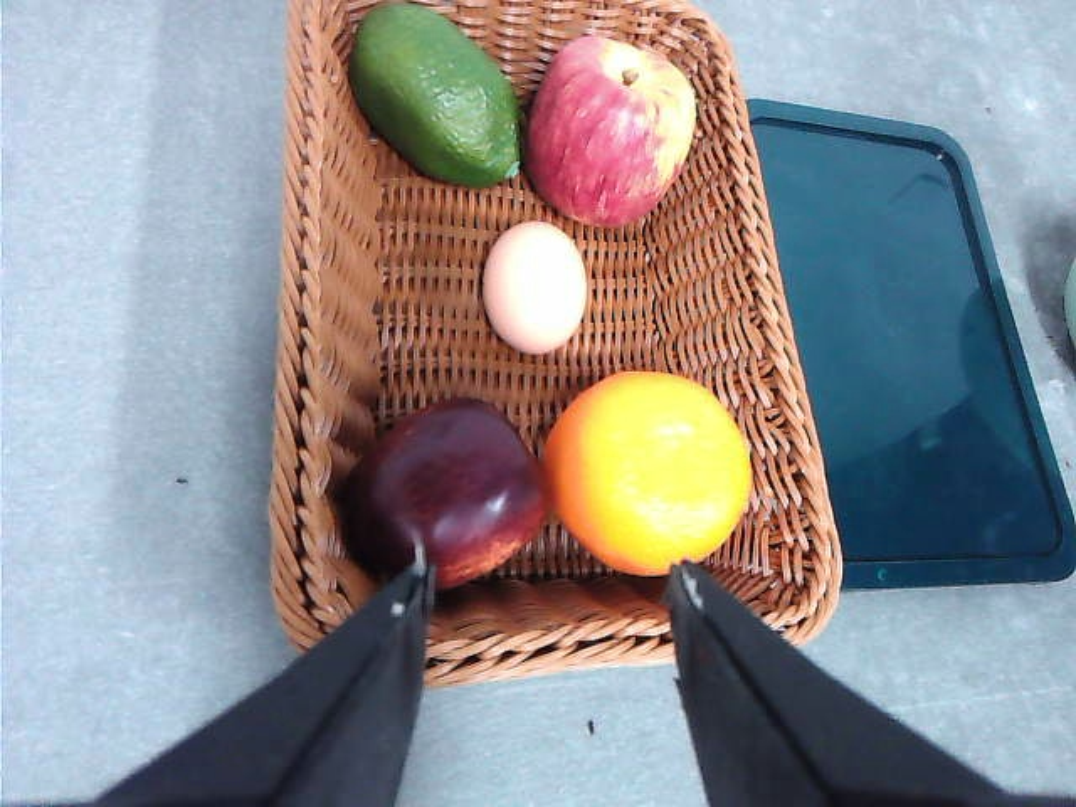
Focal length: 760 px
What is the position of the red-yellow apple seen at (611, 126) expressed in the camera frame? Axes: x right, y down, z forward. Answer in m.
(0.021, -0.110, 0.306)

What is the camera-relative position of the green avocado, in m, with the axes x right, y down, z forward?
(-0.048, -0.122, 0.308)

